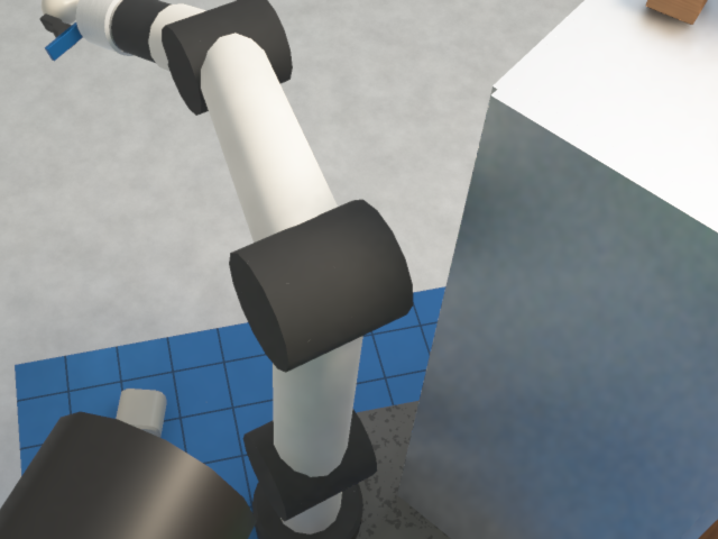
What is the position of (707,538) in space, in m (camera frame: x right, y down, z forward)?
(0.292, 0.225, 0.841)

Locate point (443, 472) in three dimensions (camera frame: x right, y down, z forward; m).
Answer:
(0.074, 0.176, 0.866)

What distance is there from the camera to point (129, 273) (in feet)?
6.363

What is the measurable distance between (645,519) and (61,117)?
5.805 ft

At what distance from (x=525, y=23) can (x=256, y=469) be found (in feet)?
5.904

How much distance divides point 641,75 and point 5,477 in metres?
1.463

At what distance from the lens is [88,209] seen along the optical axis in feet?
6.630

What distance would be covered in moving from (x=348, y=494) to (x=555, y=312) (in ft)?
1.330

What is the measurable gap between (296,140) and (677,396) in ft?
0.994

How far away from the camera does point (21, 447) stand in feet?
3.223

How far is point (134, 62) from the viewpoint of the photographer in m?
2.261

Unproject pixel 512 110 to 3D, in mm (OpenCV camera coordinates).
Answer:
(79, -82, 512)

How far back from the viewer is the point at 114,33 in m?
0.908

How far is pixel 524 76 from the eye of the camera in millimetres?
525

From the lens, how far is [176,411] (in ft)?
3.327

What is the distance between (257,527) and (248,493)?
0.056m

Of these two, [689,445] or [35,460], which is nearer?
[35,460]

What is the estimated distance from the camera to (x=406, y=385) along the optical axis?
104.6cm

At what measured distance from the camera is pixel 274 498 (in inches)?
32.38
